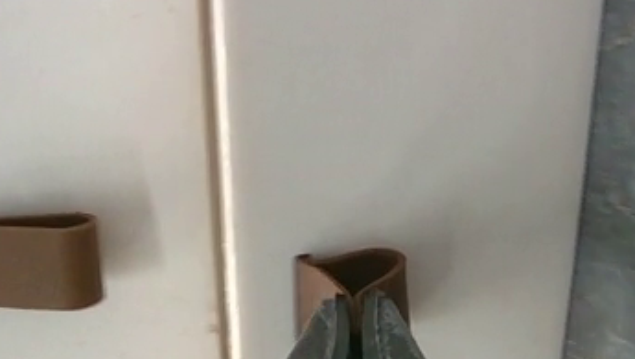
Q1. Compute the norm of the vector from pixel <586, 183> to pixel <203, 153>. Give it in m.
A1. 0.087 metres

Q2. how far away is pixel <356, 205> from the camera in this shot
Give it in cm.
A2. 18.6 centimetres

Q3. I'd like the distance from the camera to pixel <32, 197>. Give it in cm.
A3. 18.5 centimetres

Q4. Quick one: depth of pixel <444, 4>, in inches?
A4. 6.5 inches

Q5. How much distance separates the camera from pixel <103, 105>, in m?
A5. 0.182 metres

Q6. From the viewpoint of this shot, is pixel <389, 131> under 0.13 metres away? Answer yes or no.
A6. No

